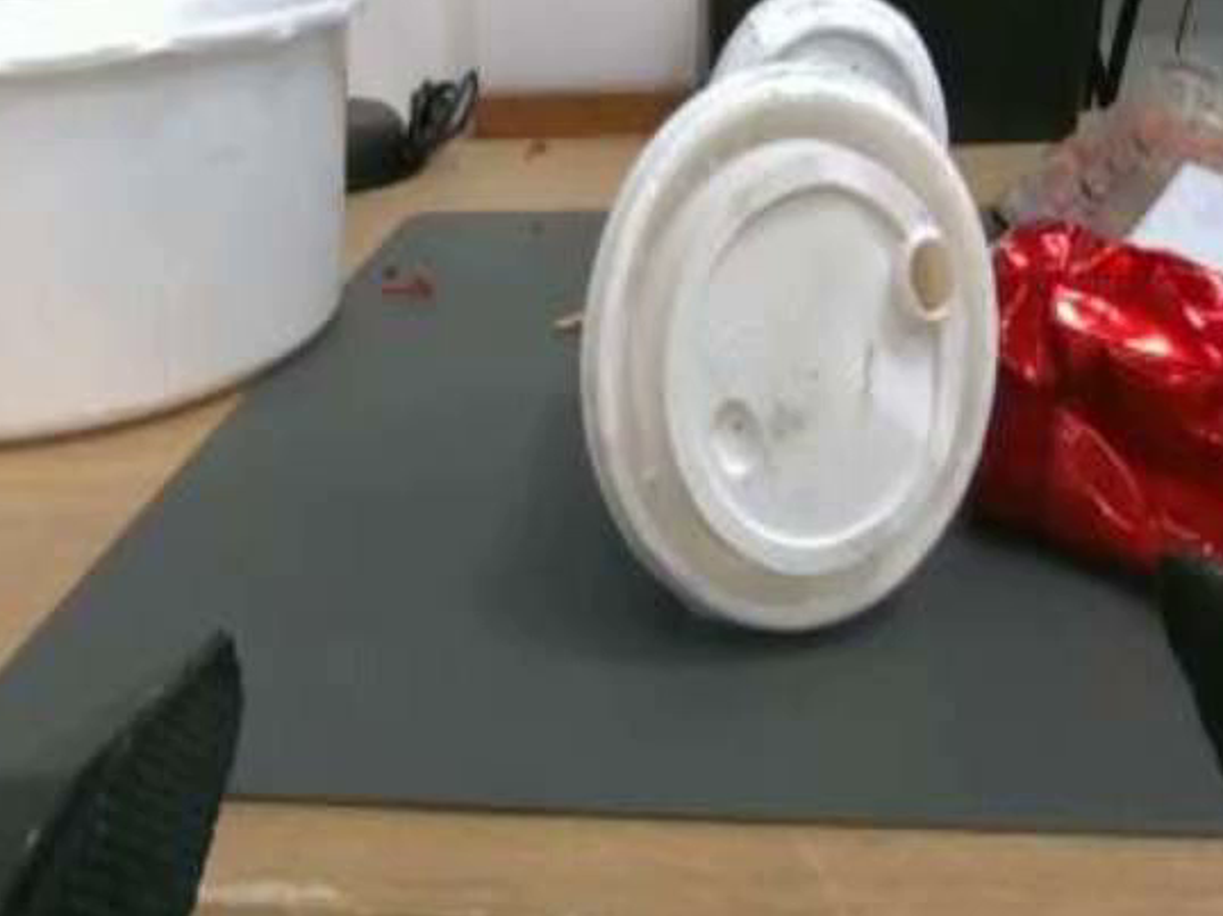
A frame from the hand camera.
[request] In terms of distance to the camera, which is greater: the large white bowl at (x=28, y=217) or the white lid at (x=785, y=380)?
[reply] The large white bowl.
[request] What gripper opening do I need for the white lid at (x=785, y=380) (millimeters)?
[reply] 86 mm.
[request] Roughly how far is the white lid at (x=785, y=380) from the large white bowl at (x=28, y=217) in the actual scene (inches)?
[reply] 9.1 in.
